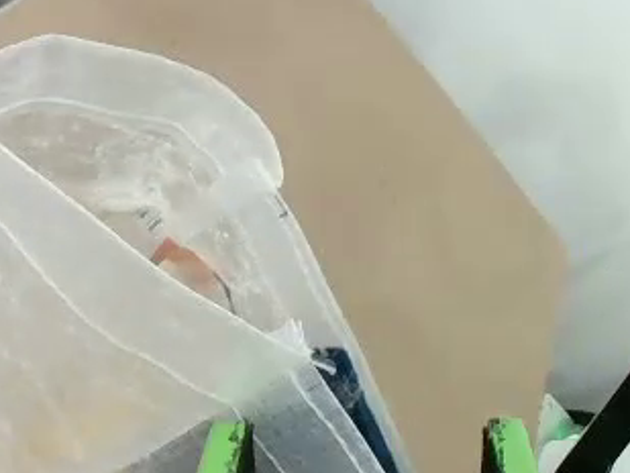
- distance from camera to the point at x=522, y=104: 133 centimeters
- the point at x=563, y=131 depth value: 132 centimeters
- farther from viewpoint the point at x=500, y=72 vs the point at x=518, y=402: the point at x=500, y=72
